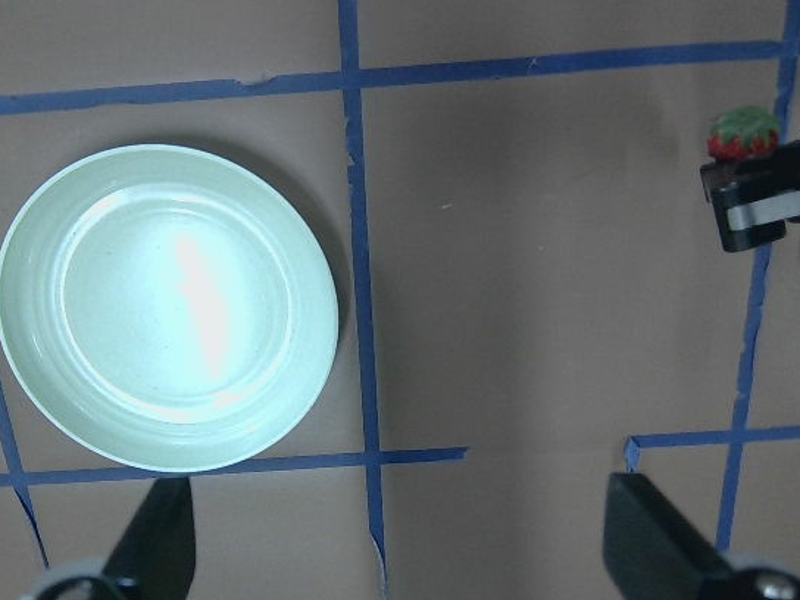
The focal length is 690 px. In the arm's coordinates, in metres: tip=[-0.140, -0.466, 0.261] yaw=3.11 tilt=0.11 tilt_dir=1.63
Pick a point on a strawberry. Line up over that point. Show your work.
Strawberry: pixel (743, 134)
Where the gripper would land: (372, 254)
Gap right in the picture ≈ 0.173 m
Gap up in the picture ≈ 0.068 m
Picture right, in the arm's axes = (cos(yaw), sin(yaw)) = (cos(3.11), sin(3.11)) = (-1.000, 0.032)
Picture up, in the arm's axes = (-sin(yaw), cos(yaw)) = (-0.032, -1.000)
Move = gap right · picture right + gap up · picture up = 0.173 · (-1.000, 0.032) + 0.068 · (-0.032, -1.000) = (-0.175, -0.062) m
Target = tip + move = (-0.140, -0.466) + (-0.175, -0.062) = (-0.315, -0.528) m
Distance to move = √((-0.175)² + (-0.062)²) = 0.186 m
Lined up before moving (within 0.02 m)? 0.186 ≥ 0.02, so no
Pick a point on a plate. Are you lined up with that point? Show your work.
Plate: pixel (165, 297)
Where the gripper would land: (372, 254)
Gap right in the picture ≈ -0.123 m
Gap up in the picture ≈ -0.021 m
Picture right, in the arm's axes = (cos(yaw), sin(yaw)) = (cos(3.11), sin(3.11)) = (-1.000, 0.032)
Picture up, in the arm's axes = (-sin(yaw), cos(yaw)) = (-0.032, -1.000)
Move = gap right · picture right + gap up · picture up = -0.123 · (-1.000, 0.032) + (-0.021) · (-0.032, -1.000) = (0.124, 0.017) m
Target = tip + move = (-0.140, -0.466) + (0.124, 0.017) = (-0.016, -0.449) m
Distance to move = √(0.124² + 0.017²) = 0.125 m
Lined up (within 0.02 m)? 0.125 ≥ 0.02, so no
